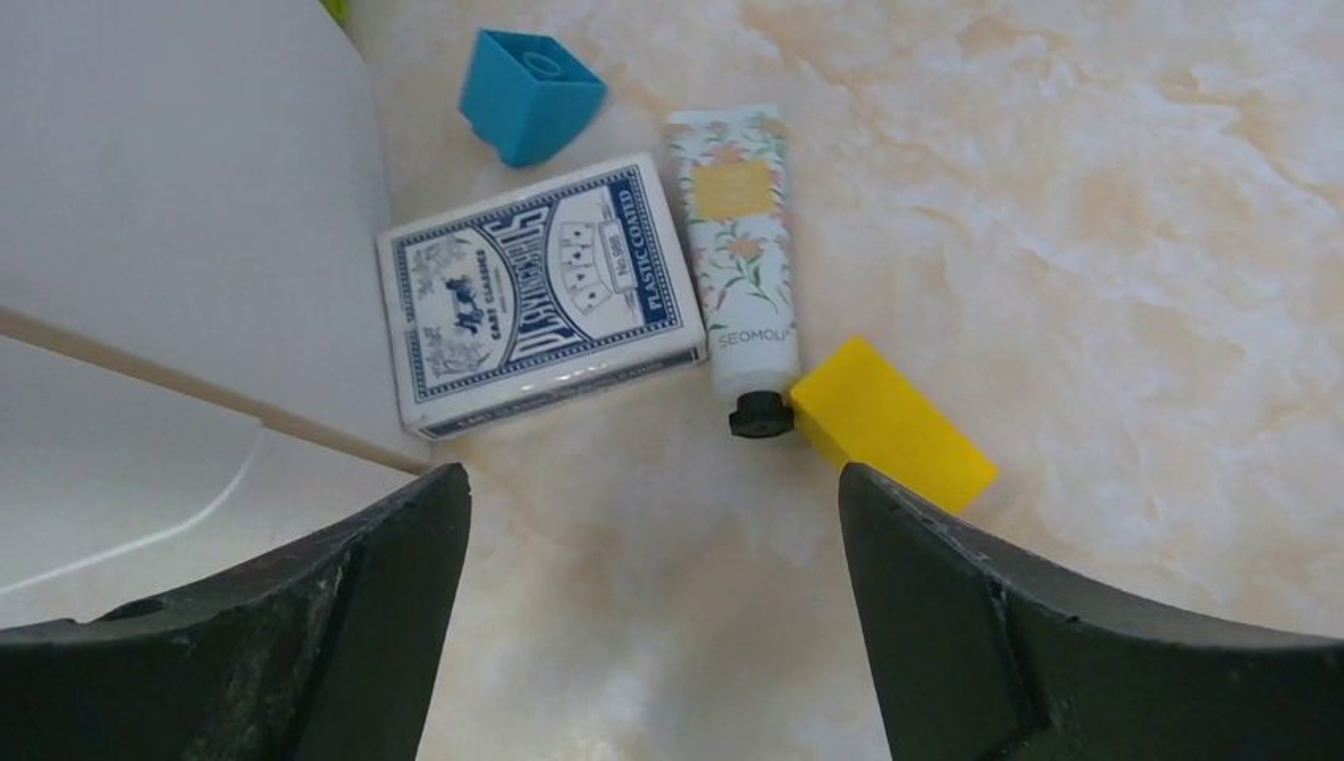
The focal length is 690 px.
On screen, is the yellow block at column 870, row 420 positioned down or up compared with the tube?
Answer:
Down.
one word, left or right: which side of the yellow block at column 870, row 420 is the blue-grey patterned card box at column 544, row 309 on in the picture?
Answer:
Left.
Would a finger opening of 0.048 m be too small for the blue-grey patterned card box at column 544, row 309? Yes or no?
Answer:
Yes.
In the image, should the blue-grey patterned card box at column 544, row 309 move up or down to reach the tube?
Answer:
Up.
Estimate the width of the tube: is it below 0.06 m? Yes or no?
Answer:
Yes.
